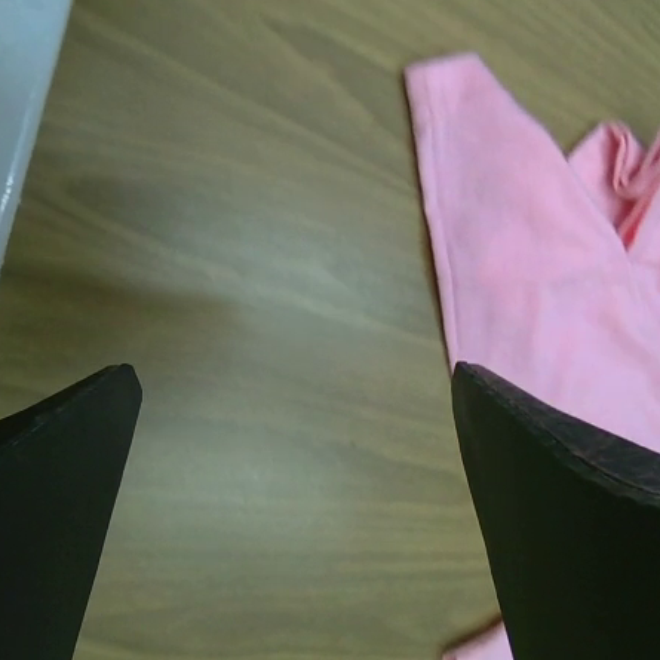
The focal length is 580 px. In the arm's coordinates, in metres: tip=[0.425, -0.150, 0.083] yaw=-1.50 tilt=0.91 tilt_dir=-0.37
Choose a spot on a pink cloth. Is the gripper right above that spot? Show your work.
Pink cloth: at (607, 281)
Spot straight below the gripper: (213, 342)
Error right in the picture ≈ 0.209 m
Error up in the picture ≈ 0.017 m
Picture right, in the arm's axes = (cos(yaw), sin(yaw)) = (cos(-1.50), sin(-1.50)) = (0.071, -0.997)
Picture up, in the arm's axes = (-sin(yaw), cos(yaw)) = (0.997, 0.071)
Move = error right × picture right + error up × picture up = 0.209 × (0.071, -0.997) + 0.017 × (0.997, 0.071) = (0.032, -0.207) m
Target = tip + move = (0.425, -0.150) + (0.032, -0.207) = (0.457, -0.357) m
Distance to move = √(0.032² + (-0.207)²) = 0.209 m
Lined up (within 0.02 m)? 0.209 ≥ 0.02, so no
